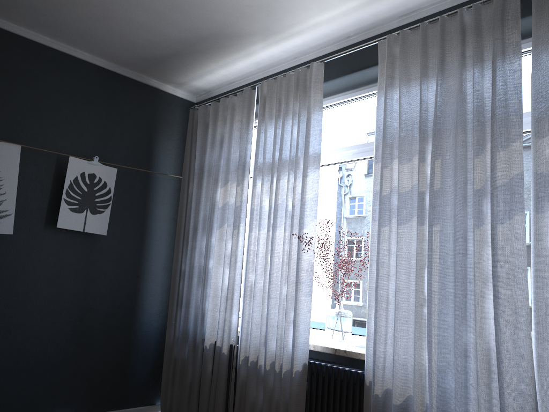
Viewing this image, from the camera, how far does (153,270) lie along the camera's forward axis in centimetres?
431

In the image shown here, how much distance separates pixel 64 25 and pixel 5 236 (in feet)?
5.31

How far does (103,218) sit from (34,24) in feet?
5.06

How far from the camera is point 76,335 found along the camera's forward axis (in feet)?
12.4

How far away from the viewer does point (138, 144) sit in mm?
4276

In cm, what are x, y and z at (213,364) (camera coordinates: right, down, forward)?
(-48, 117, 370)

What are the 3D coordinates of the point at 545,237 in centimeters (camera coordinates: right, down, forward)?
(123, 11, 215)

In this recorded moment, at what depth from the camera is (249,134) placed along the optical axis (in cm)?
384

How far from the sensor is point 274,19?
325 centimetres

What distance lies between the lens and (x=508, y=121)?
7.69 feet

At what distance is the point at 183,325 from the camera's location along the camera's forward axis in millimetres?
4006

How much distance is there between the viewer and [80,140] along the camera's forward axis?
3.91 meters

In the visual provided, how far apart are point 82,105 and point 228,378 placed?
2.49 metres

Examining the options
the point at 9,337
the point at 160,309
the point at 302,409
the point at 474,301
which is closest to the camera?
the point at 474,301

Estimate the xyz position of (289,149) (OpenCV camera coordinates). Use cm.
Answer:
(11, -47, 345)

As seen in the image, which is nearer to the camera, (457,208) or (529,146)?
(457,208)

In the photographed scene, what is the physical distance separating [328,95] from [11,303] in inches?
112

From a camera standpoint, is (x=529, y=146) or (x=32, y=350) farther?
(x=32, y=350)

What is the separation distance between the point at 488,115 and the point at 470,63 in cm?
32

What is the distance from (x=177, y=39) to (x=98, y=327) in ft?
7.85

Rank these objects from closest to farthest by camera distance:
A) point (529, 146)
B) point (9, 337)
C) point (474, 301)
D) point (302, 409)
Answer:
point (474, 301) → point (529, 146) → point (302, 409) → point (9, 337)

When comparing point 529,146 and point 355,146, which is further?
point 355,146

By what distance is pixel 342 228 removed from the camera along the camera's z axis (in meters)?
3.47
